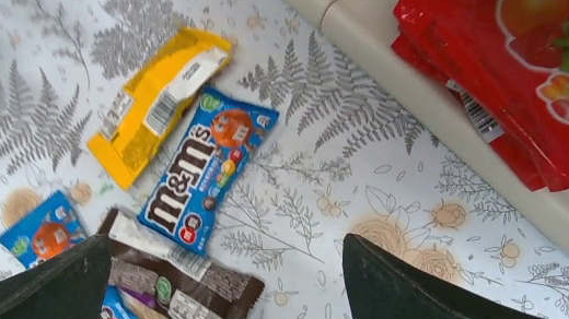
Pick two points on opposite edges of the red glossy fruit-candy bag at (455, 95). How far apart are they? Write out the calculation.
True span ≈ 12.8 cm
Endpoints: (398, 36), (544, 186)
Span in the image = √((544 - 398)² + (186 - 36)²) = 209 px
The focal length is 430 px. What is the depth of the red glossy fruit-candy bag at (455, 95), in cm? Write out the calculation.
Distance = focal length · true span / span in the image = 430 · 12.8 / 209 = 26.3 cm
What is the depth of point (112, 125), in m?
0.343
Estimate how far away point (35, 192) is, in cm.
36.9
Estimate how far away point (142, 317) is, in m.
0.335
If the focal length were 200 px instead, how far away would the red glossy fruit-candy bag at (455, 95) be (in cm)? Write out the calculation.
Distance = focal length · true span / span in the image = 200 · 12.8 / 209 = 12.2 cm
